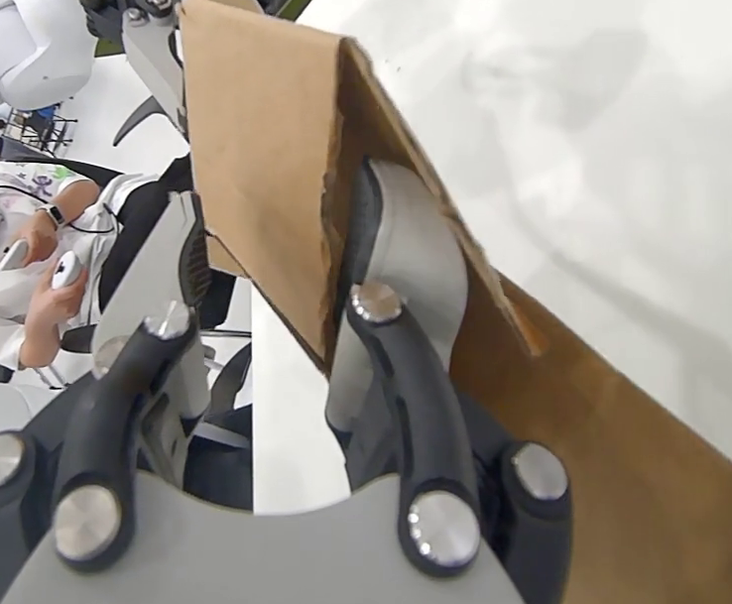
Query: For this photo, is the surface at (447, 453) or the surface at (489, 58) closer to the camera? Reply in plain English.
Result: That would be the surface at (447, 453).
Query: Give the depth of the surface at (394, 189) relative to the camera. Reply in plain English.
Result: It's roughly 95 millimeters from the lens.
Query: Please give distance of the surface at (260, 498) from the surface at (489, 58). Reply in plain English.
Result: Just about 414 millimeters.
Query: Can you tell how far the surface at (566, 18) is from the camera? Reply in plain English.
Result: 283 millimeters or so.
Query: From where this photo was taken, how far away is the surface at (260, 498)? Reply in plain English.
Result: About 452 millimeters.
